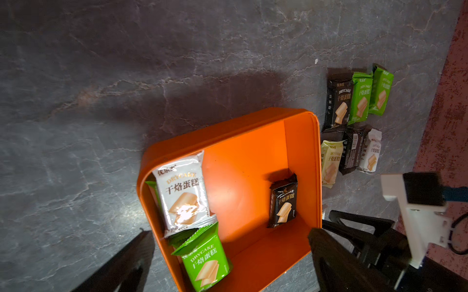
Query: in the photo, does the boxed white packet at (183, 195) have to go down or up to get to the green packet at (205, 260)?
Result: down
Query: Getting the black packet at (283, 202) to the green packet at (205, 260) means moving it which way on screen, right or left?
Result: left
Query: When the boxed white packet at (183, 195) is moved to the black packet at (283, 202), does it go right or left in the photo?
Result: right
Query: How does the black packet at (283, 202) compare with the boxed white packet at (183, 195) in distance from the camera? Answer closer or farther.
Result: farther
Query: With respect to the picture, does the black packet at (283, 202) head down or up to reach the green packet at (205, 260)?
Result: down
